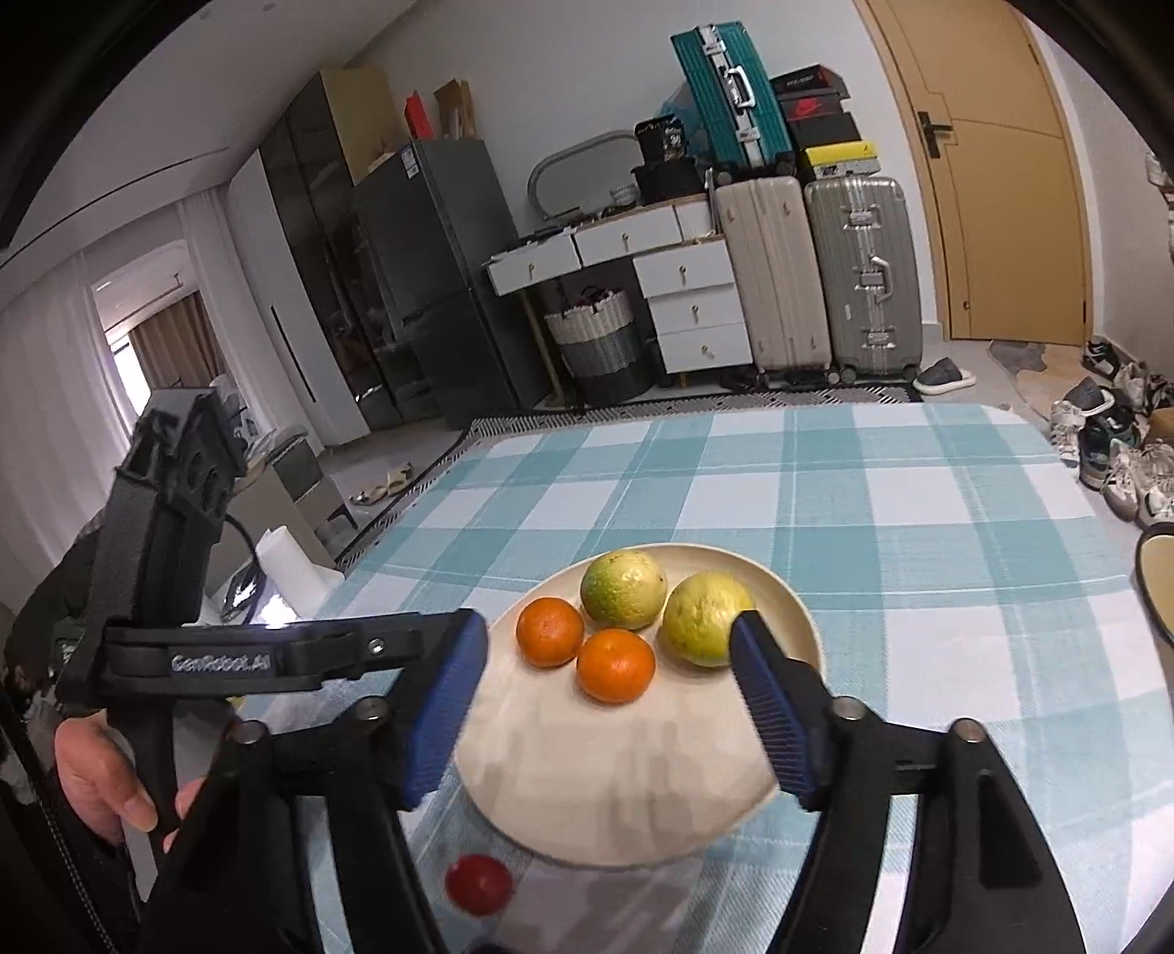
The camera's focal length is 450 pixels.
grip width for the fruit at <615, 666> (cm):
4
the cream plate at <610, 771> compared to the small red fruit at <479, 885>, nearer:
small red fruit
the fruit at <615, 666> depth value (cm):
22
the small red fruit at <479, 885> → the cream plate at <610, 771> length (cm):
9
